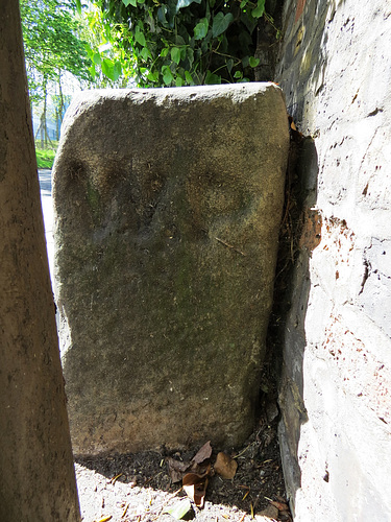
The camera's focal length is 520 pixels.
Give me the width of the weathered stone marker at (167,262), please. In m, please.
About 0.364m across.
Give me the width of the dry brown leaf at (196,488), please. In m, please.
About 0.037m across.
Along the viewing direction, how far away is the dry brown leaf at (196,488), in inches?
Roughly 33.0in from the viewpoint.
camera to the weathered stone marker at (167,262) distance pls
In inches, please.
That's 34.2in.
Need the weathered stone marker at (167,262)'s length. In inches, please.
It comes to about 23.6in.
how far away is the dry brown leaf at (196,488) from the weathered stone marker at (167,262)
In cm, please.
Approximately 36.8cm.
